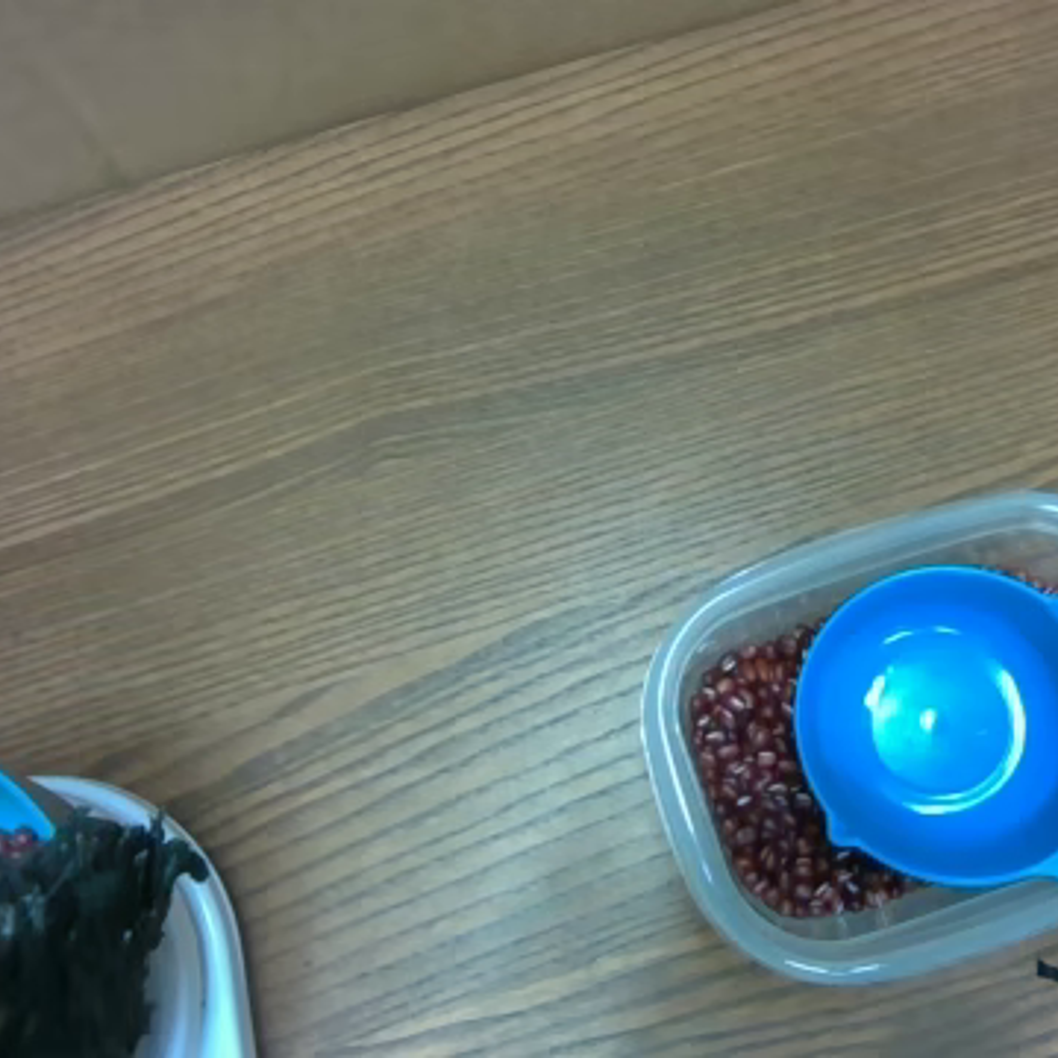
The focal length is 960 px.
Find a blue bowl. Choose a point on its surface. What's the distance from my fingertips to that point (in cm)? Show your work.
Where the fingertips would meet: pixel (633, 875), depth: about 9.5 cm
Blue bowl: pixel (959, 721), depth: about 29.0 cm
Ahead = object depth - fingertip depth = 29.0 - 9.5 = 19.5 cm
Right of the fingertips: about 9.9 cm
Down from the fingertips: about 2.5 cm
Straight-line distance = sqrt(ahead^2 + right^2 + down^2) = sqrt(19.5^2 + 9.9^2 + 2.5^2) = 22.0 cm
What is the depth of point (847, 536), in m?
0.289
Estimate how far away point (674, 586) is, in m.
0.361
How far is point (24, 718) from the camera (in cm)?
35.4
